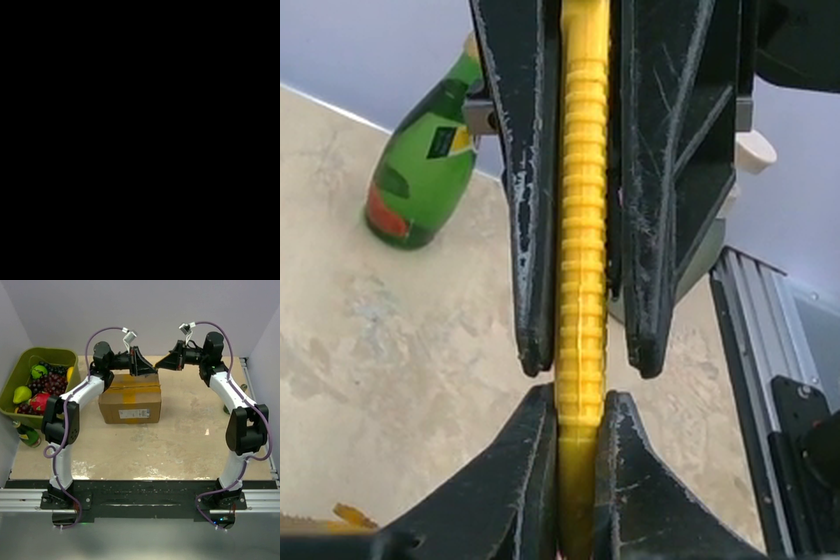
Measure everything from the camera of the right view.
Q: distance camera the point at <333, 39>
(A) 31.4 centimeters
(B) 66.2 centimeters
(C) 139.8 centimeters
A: B
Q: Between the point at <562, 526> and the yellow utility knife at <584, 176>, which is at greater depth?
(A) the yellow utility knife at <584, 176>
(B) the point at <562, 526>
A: A
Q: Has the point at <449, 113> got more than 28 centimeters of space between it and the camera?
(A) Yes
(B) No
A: A
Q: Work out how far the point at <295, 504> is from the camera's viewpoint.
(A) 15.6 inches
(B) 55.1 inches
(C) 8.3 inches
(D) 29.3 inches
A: A
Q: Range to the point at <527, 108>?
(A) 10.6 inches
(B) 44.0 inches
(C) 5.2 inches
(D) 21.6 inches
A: C
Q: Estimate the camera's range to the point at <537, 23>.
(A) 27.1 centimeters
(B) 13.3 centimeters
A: B
